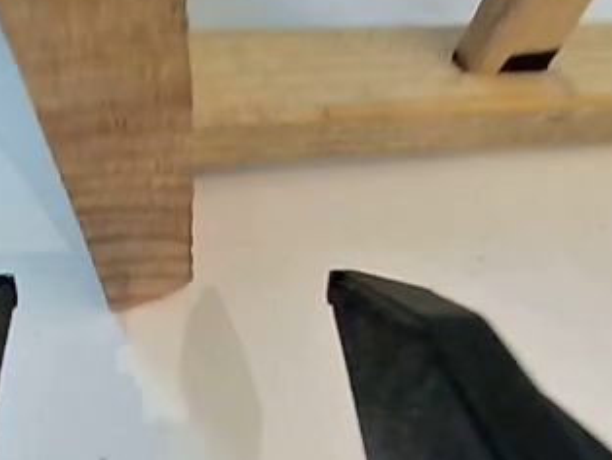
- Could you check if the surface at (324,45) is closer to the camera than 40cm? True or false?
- true
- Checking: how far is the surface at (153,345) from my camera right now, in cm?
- around 13.9cm
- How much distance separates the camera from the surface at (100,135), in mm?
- around 100mm
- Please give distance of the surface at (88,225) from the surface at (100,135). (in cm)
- around 2.4cm
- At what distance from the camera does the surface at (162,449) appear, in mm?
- around 126mm
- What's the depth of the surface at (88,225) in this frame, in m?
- around 0.116m
